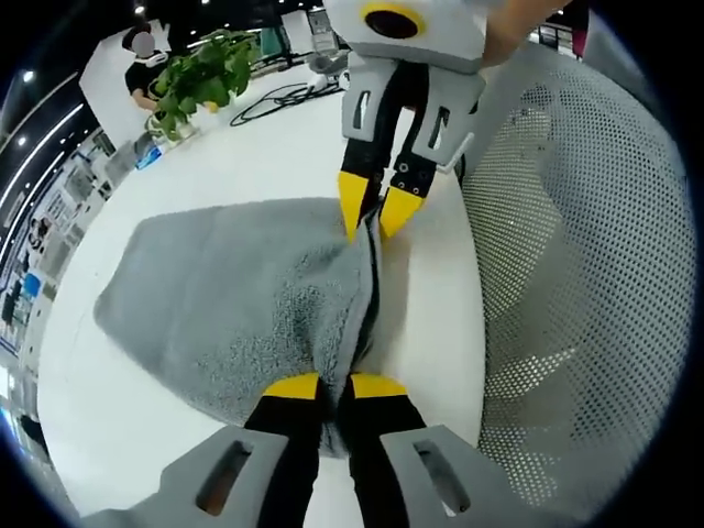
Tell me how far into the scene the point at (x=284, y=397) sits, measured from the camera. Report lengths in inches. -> Depth: 3.2 in.
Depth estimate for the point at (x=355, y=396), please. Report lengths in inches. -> Depth: 3.3 in.
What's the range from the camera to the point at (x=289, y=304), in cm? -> Depth: 13.7 cm.
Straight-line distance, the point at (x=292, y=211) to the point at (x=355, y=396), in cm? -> 15.8 cm
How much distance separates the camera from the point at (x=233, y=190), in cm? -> That's 26.1 cm.
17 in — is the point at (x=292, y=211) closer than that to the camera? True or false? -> True
